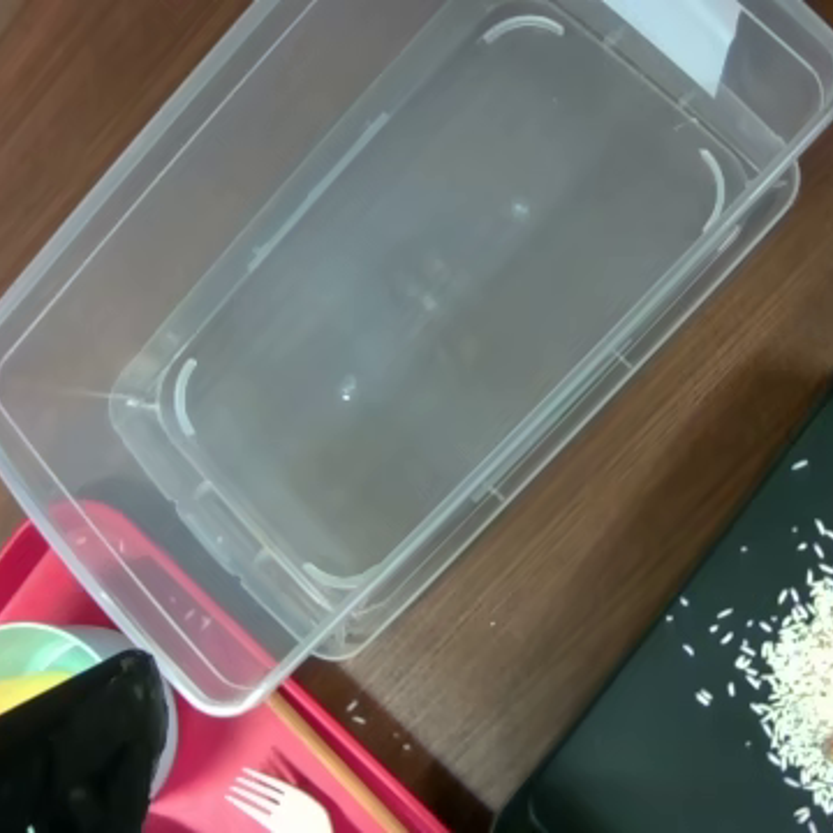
### In this image, how far are the gripper's fingertips from the fork seen at [264, 797]? Roughly is fine. Answer in a sentence.
Measured at the fingertips, my distance to the fork seen at [264, 797] is 33 centimetres.

